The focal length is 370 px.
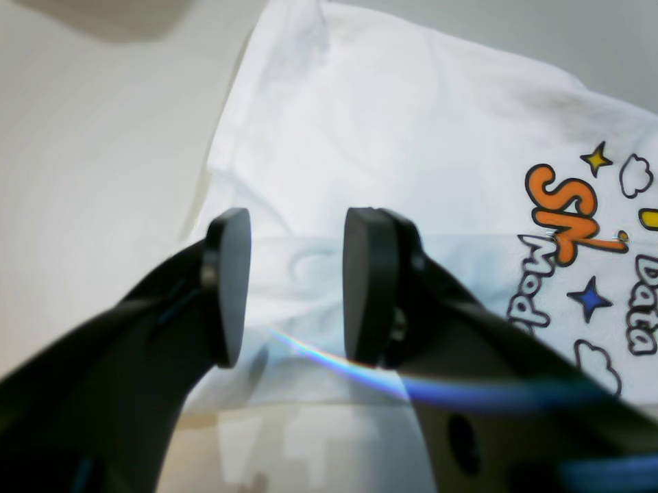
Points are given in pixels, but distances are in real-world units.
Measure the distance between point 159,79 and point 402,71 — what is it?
0.176 m

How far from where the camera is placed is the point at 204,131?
243mm

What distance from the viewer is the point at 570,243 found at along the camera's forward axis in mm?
275

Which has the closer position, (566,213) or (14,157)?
(14,157)

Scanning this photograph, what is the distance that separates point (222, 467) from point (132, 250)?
0.129m

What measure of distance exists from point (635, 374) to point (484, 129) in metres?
0.200

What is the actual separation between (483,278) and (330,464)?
0.151 m

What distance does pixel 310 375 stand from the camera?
212 mm

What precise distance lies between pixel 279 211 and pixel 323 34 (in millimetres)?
146

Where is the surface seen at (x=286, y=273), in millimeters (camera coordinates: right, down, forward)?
(-25, 16, 218)

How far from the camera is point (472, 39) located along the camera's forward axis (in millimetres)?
327

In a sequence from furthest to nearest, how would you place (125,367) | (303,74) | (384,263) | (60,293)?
(303,74)
(60,293)
(384,263)
(125,367)

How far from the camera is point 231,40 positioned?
0.879 ft

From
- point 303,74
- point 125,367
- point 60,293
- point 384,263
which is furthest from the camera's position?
point 303,74

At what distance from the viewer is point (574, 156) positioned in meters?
0.300

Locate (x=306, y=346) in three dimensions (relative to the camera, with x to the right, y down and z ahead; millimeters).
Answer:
(-13, 57, 213)

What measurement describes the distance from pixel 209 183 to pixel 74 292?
0.321ft

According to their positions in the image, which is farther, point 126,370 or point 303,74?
point 303,74

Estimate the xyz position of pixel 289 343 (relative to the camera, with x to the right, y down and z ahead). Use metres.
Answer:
(-0.023, 0.055, 0.211)

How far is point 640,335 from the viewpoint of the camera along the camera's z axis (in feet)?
0.873

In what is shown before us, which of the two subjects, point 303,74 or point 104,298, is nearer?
point 104,298

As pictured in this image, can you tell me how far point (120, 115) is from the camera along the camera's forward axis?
0.231 m

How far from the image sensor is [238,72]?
0.846ft
